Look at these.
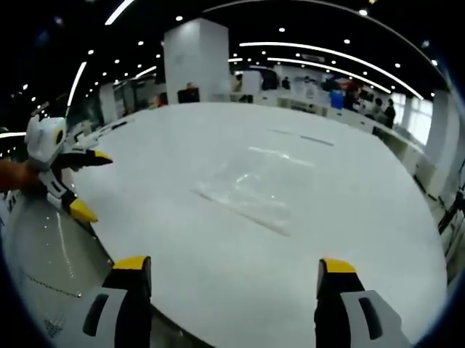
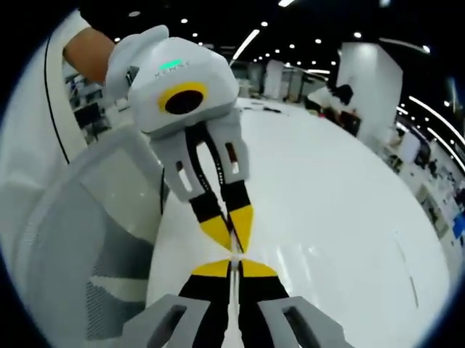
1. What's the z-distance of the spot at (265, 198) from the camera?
316 millimeters from the camera.
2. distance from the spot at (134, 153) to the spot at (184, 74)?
Close to 304 millimeters.
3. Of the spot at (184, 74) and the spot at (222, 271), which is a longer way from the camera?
The spot at (222, 271) is deeper.
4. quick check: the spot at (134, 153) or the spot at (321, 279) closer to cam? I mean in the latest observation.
Pretty sure it's the spot at (321, 279).
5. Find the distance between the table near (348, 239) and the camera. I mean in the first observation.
The table near (348, 239) sits about 171 millimeters away.
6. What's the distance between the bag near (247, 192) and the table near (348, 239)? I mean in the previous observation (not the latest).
Looks like 188 millimeters.
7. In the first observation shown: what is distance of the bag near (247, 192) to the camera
About 262 millimeters from the camera.
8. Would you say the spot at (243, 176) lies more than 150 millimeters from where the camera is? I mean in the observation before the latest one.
Yes
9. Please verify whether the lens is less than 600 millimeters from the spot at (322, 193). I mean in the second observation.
Yes
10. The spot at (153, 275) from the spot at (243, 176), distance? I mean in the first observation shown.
Straight line: 233 millimeters.
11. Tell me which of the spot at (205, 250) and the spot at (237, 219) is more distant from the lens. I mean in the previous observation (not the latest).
The more distant is the spot at (237, 219).
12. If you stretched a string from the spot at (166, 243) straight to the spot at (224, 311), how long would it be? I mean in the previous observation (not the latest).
Around 113 millimeters, point to point.
